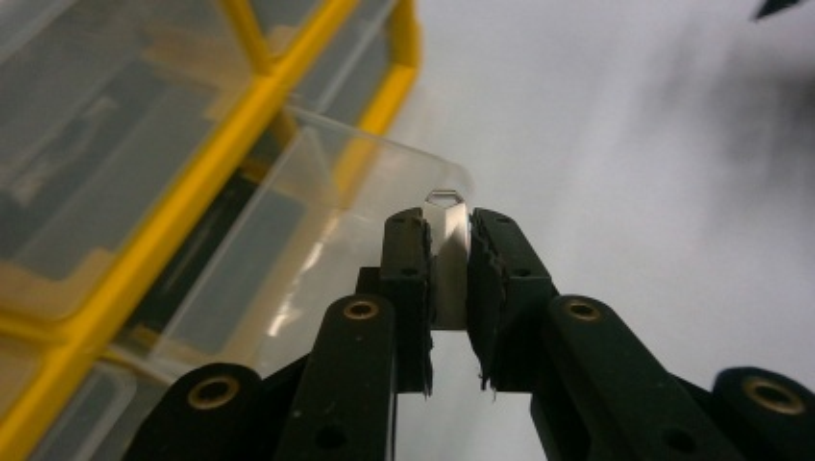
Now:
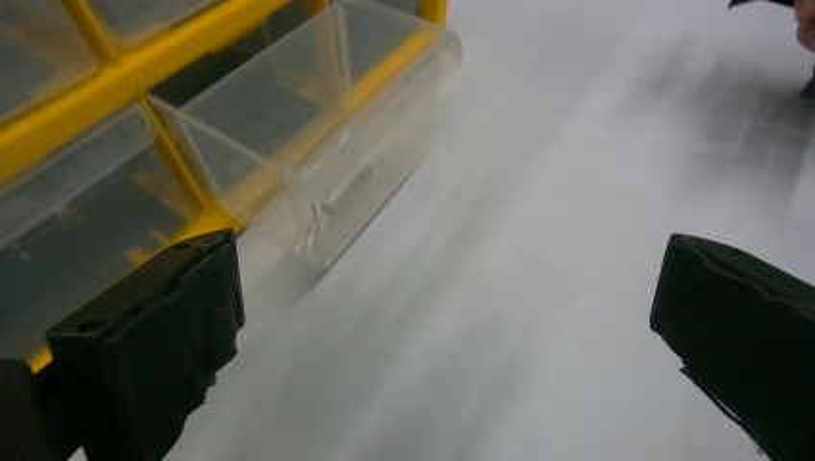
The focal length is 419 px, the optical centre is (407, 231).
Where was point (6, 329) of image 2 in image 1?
out of view
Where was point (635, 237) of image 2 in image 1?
[671, 301]
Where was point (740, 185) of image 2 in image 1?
[773, 214]
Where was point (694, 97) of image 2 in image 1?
[710, 102]
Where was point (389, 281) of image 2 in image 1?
[420, 404]
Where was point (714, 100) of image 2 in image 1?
[731, 104]
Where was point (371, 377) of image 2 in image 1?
out of view
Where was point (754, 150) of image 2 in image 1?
[782, 165]
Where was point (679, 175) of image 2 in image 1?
[707, 211]
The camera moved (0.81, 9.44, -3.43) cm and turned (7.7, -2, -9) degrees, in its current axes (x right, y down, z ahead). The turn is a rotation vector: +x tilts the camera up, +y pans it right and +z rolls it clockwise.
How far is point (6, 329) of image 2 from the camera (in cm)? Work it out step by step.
In image 1: out of view, so can't triangulate
Depth by eye: about 17.3 cm
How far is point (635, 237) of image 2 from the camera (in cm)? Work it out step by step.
In image 1: (671, 301)
Lens distortion: small
Without the rotation = (671, 301) rotated by (-7.7, 2, 9) degrees = (683, 408)
Disparity in y = 408 - 237 = 171 px
Pixels from centre = 408 - 231 = 177 px
Depth = (focal length * move down - pixels from centre * move ahead) / disparity = (419 * 9.44 - 177 * (-3.43)) / 171 = (3955.36 - (-607.11)) / 171 = 4562.47 / 171 = 26.7 cm
